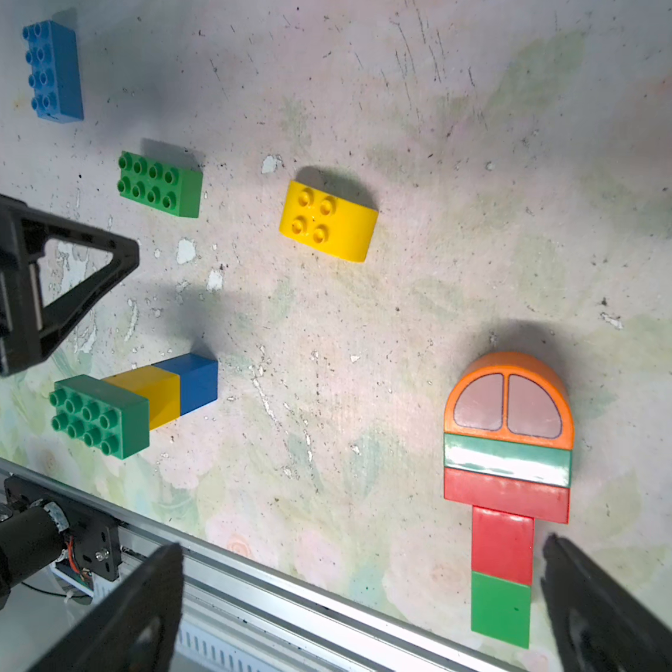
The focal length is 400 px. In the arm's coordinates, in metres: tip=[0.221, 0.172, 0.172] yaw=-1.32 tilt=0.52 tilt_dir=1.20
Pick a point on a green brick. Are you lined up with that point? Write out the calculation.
Green brick: pixel (155, 184)
Where the gripper would land: (458, 396)
Offset right in the picture ≈ -0.229 m
Offset up in the picture ≈ 0.117 m
Picture right, in the arm's axes = (cos(yaw), sin(yaw)) = (cos(-1.32), sin(-1.32)) = (0.248, -0.969)
Picture up, in the arm's axes = (-sin(yaw), cos(yaw)) = (0.969, 0.248)
Move = offset right · picture right + offset up · picture up = -0.229 · (0.248, -0.969) + 0.117 · (0.969, 0.248) = (0.057, 0.251) m
Goal = tip + move = (0.221, 0.172) + (0.057, 0.251) = (0.278, 0.423) m
Distance to move = √(0.057² + 0.251²) = 0.257 m
Lined up (within 0.02 m)? 0.257 ≥ 0.02, so no
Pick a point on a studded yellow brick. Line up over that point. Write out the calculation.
Studded yellow brick: pixel (326, 221)
Where the gripper would land: (458, 396)
Offset right in the picture ≈ -0.085 m
Offset up in the picture ≈ 0.087 m
Picture right, in the arm's axes = (cos(yaw), sin(yaw)) = (cos(-1.32), sin(-1.32)) = (0.248, -0.969)
Picture up, in the arm's axes = (-sin(yaw), cos(yaw)) = (0.969, 0.248)
Move = offset right · picture right + offset up · picture up = -0.085 · (0.248, -0.969) + 0.087 · (0.969, 0.248) = (0.063, 0.104) m
Goal = tip + move = (0.221, 0.172) + (0.063, 0.104) = (0.284, 0.276) m
Distance to move = √(0.063² + 0.104²) = 0.122 m
Lined up to begin with (within 0.02 m)? 0.122 ≥ 0.02, so no
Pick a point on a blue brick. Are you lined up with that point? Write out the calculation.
Blue brick: pixel (53, 47)
Where the gripper would land: (458, 396)
Offset right in the picture ≈ -0.331 m
Offset up in the picture ≈ 0.220 m
Picture right, in the arm's axes = (cos(yaw), sin(yaw)) = (cos(-1.32), sin(-1.32)) = (0.248, -0.969)
Picture up, in the arm's axes = (-sin(yaw), cos(yaw)) = (0.969, 0.248)
Move = offset right · picture right + offset up · picture up = -0.331 · (0.248, -0.969) + 0.220 · (0.969, 0.248) = (0.131, 0.375) m
Goal = tip + move = (0.221, 0.172) + (0.131, 0.375) = (0.352, 0.547) m
Distance to move = √(0.131² + 0.375²) = 0.397 m
Lined up (within 0.02 m)? 0.397 ≥ 0.02, so no
